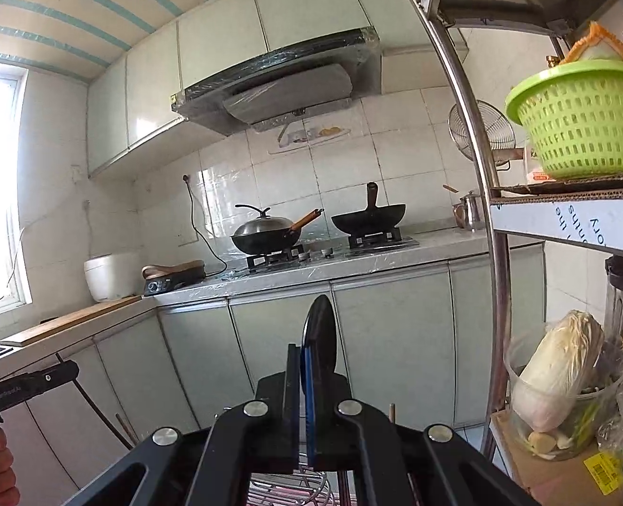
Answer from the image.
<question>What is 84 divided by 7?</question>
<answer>12</answer>
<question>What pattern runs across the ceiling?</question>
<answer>Blue stripes</answer>
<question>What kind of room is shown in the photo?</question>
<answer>A kitchen</answer>
<question>Out of the point at 322,330 and the spot at pixel 339,71, which is closer in?</question>
<answer>The point at 322,330 is closest.</answer>
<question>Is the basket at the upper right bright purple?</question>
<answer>No</answer>
